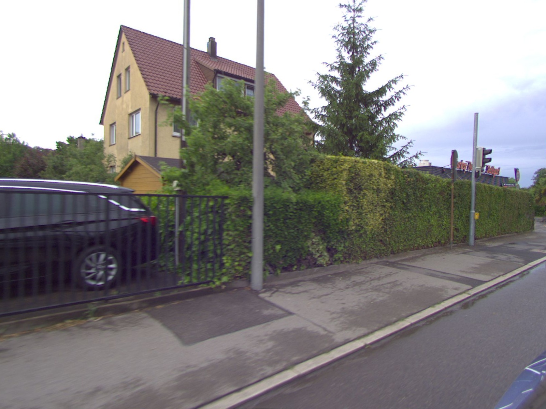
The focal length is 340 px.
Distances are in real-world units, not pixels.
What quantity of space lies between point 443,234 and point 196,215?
773cm

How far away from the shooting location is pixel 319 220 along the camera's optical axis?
6401mm

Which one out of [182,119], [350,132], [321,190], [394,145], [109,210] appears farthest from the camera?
[350,132]

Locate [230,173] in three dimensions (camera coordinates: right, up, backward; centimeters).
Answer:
(-77, 55, -613)

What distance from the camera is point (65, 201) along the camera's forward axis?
443 centimetres

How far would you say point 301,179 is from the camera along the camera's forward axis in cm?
702

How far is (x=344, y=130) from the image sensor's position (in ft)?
42.7

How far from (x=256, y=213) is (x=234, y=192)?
0.46 meters

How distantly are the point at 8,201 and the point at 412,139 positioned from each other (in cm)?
1364

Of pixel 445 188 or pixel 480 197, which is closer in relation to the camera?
pixel 445 188

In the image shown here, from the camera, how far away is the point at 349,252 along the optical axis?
281 inches

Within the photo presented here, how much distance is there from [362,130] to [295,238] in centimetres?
747

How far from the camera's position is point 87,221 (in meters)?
4.56

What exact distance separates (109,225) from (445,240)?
9.26m

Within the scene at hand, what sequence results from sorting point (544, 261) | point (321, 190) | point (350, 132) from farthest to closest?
point (350, 132) > point (544, 261) > point (321, 190)

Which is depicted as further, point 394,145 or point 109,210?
point 394,145

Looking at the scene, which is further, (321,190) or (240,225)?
(321,190)

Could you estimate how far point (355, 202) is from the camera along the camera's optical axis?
22.9 ft

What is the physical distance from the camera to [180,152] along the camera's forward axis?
17.7ft

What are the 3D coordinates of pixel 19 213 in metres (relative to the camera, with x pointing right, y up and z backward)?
(-3.18, -0.10, -4.17)

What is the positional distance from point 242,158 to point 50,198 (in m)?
3.11

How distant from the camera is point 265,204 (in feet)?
17.6

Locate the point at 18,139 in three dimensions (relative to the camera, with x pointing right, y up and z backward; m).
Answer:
(-48.18, 11.79, -62.69)
